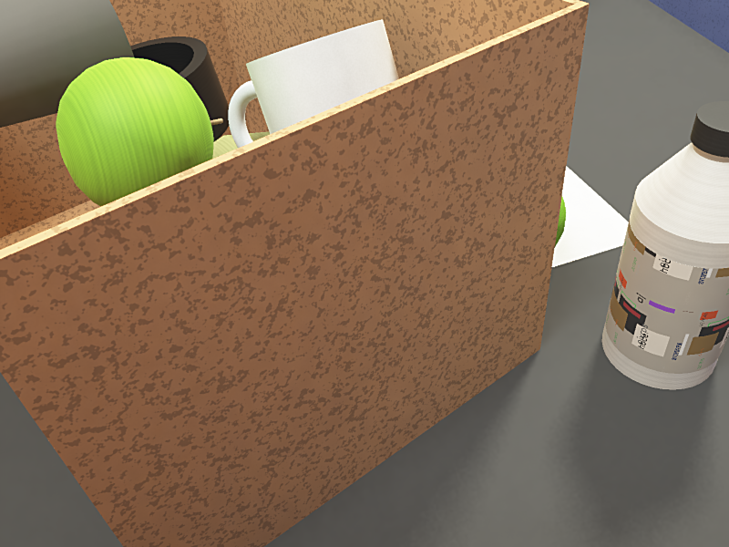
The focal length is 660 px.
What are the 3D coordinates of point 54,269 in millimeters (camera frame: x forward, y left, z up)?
(193, 91, 1)

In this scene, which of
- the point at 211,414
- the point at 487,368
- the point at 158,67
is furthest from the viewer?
the point at 487,368

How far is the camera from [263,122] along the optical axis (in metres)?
0.617

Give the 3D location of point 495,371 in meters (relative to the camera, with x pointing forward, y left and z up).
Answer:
(0.403, -0.080, -0.060)

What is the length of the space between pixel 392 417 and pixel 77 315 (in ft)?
0.636

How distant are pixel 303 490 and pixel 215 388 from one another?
0.107 metres

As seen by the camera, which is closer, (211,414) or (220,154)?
(211,414)

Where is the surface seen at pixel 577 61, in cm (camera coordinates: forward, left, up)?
(29.4, -9.5, 9.4)

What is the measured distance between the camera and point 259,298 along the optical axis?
0.819 feet

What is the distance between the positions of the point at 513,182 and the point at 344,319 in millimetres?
104

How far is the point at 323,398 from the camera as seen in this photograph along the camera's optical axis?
30.8 cm

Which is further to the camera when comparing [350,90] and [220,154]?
[220,154]

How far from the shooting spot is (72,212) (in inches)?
22.85

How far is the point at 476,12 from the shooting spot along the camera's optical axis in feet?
1.080

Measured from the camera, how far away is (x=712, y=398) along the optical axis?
1.271 feet

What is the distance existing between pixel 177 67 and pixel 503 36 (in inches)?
11.17

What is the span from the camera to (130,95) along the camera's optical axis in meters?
0.299

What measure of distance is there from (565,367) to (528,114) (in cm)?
18.5

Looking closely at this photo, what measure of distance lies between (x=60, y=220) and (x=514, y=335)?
1.328 feet

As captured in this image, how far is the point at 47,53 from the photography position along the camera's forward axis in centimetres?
35.0

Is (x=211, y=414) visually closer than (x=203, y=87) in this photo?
Yes

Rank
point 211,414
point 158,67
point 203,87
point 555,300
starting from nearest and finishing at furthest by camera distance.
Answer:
point 211,414
point 158,67
point 203,87
point 555,300

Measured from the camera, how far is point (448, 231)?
0.301 metres
